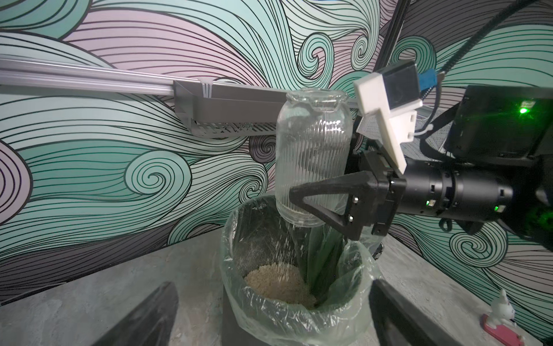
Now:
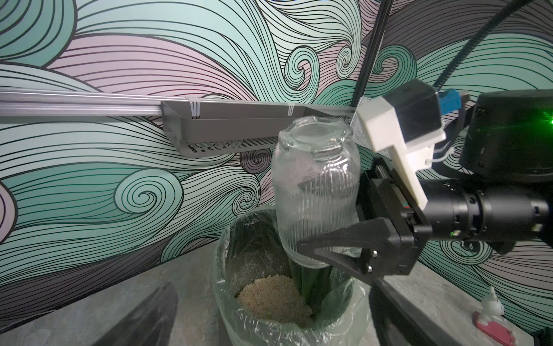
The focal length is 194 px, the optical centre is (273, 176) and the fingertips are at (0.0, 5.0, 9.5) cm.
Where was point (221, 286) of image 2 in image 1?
[228, 264]
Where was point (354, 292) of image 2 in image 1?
[364, 279]
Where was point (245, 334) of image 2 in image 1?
[251, 312]
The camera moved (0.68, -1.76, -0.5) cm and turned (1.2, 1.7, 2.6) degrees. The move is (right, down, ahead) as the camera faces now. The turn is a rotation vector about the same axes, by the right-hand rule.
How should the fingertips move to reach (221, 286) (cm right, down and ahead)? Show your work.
Same point in image 1: (228, 264)
Lens distortion: small, but non-square pixels can throw off triangulation
Estimated depth ≈ 23.5 cm
Right of the camera ≈ -6.3 cm
Down from the camera ≈ 12.4 cm
Offset = (right, down, depth) - fingertips = (-6.3, 12.4, 23.5) - (0.0, 5.0, 9.5) = (-6.3, 7.4, 14.0) cm
Between the fingers? no
